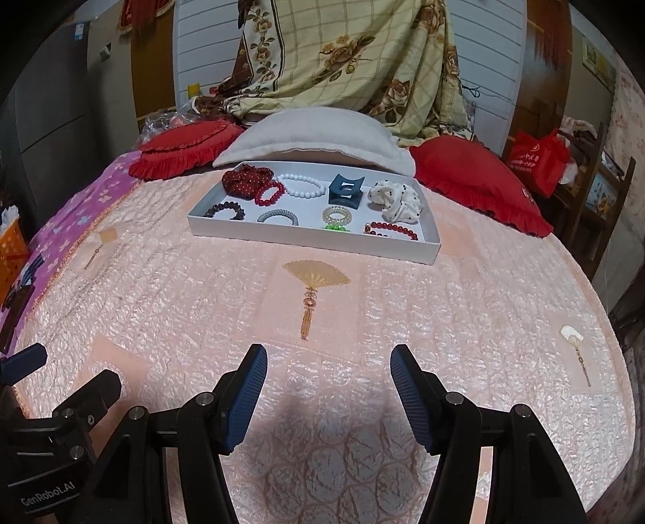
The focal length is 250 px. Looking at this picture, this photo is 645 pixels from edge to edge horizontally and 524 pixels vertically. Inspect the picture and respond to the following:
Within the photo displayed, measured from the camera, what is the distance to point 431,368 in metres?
0.202

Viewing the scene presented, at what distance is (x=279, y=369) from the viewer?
19.6 centimetres

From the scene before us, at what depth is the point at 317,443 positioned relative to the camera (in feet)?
0.514

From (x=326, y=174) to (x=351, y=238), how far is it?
0.685ft

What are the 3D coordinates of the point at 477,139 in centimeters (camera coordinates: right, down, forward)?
(66.4, -63.6, 78.9)

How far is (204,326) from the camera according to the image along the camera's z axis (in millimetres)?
218

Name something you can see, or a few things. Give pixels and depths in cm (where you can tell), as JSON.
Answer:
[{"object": "shallow white rectangular tray", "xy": [305, 240], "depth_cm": 29.8}, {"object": "dark red dotted fabric scrunchie", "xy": [245, 182], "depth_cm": 37.0}, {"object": "deep red bead strand", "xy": [390, 231]}, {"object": "white pearl-like bead bracelet", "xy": [302, 185]}, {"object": "peach quilted bedspread", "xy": [226, 298], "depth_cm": 24.3}, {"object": "white black-dotted fabric scrunchie", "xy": [397, 200], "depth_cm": 32.5}]

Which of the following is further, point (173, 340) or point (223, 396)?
point (173, 340)

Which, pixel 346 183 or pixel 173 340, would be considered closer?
pixel 173 340

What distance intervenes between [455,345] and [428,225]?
187 mm

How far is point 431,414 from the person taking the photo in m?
0.068

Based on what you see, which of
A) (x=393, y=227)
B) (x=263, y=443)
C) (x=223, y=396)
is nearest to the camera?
(x=223, y=396)

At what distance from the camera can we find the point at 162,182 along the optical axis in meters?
0.445

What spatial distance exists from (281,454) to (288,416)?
32mm

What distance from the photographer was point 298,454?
150 mm

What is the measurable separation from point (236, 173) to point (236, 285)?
0.803ft

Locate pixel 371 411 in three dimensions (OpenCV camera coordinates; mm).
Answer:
(37, 98, 176)

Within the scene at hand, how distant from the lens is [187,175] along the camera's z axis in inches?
18.02
